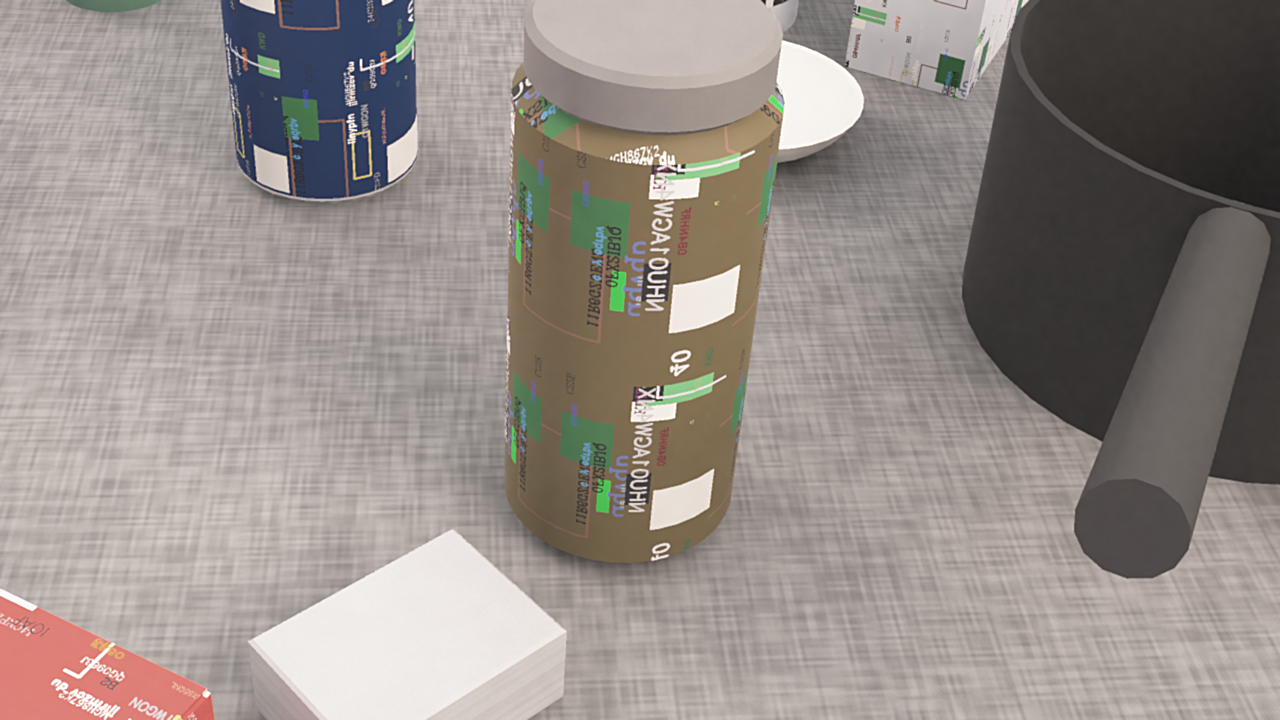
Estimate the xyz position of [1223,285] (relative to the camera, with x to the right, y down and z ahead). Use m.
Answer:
(0.142, -0.018, 0.397)

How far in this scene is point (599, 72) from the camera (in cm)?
36.2

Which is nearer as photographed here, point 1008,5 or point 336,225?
point 336,225

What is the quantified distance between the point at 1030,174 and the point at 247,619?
0.865ft

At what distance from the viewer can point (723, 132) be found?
0.37 metres

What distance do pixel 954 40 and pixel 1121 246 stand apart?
0.21 metres

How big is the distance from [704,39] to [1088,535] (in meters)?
0.14

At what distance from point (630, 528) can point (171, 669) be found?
0.12m

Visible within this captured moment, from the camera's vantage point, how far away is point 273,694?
0.39 m

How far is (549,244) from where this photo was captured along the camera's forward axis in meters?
0.39

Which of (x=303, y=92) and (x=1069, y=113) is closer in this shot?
(x=303, y=92)

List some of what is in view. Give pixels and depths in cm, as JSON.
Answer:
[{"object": "block", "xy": [414, 646], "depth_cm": 39.4}]

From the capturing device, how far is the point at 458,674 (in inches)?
15.27

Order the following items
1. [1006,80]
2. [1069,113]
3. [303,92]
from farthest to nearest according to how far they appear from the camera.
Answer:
[1069,113] → [303,92] → [1006,80]

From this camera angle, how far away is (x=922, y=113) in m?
0.67

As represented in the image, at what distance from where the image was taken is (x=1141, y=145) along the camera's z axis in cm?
61.3

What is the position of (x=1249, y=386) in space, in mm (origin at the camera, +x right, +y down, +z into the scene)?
(178, 8, 478)

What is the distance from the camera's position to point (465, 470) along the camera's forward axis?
48.2 centimetres
